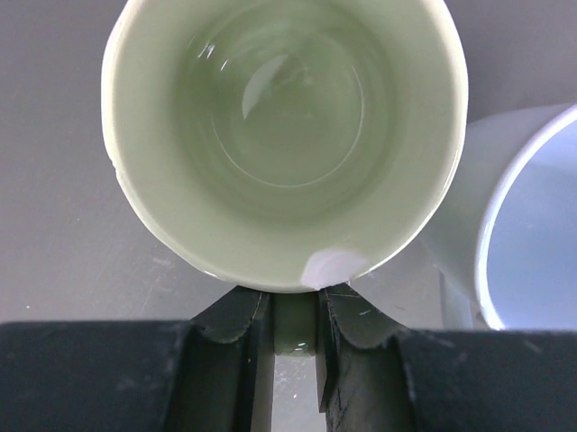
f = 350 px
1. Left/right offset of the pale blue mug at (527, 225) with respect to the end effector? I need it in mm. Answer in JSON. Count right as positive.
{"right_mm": 134}
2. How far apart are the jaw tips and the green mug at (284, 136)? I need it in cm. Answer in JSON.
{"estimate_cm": 5.3}
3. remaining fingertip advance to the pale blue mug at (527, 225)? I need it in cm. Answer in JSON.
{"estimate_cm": 4.5}
